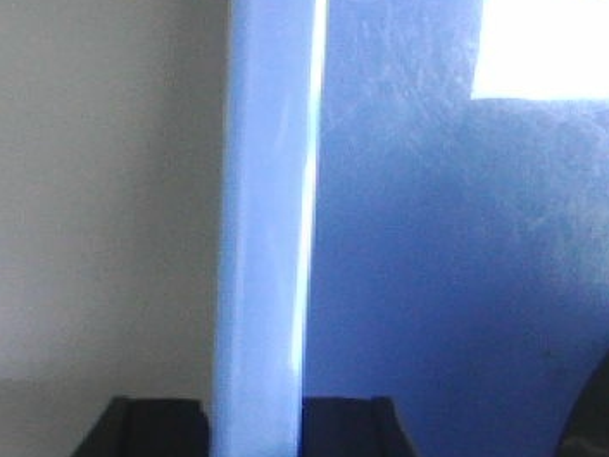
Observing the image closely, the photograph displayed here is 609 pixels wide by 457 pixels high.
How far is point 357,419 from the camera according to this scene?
0.10 metres

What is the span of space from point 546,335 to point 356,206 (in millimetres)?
64

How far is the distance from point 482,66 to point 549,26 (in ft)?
0.07

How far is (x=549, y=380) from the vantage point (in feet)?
0.69

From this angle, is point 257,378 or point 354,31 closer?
point 257,378

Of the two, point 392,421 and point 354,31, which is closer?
point 392,421

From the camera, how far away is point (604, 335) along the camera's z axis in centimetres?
21.8

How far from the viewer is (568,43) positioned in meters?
0.21

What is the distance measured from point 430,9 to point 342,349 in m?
0.07

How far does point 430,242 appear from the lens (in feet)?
0.62

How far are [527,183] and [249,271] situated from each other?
0.12m

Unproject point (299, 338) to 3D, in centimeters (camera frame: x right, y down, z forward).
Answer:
(-0.1, 1.3, 9.9)

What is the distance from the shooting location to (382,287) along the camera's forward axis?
7.22 inches

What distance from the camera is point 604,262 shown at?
21.6cm

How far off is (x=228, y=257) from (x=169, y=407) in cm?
1.9

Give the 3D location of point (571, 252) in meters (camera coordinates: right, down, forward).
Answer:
(0.064, 0.006, 0.209)

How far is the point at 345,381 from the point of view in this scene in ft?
0.59

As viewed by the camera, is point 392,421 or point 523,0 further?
point 523,0

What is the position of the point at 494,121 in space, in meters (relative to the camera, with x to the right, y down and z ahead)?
(0.042, -0.024, 0.194)

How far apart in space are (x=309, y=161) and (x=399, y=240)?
3.36 inches

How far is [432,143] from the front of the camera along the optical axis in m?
0.19
